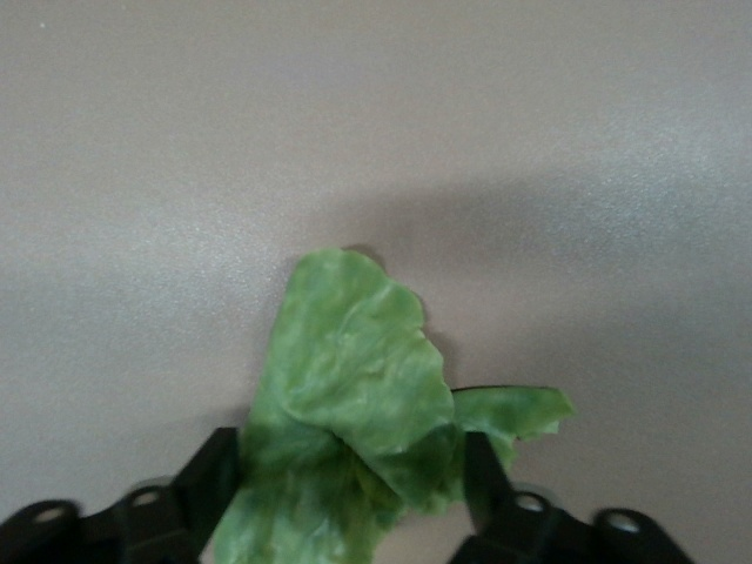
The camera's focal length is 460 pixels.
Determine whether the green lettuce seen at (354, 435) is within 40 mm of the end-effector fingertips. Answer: yes
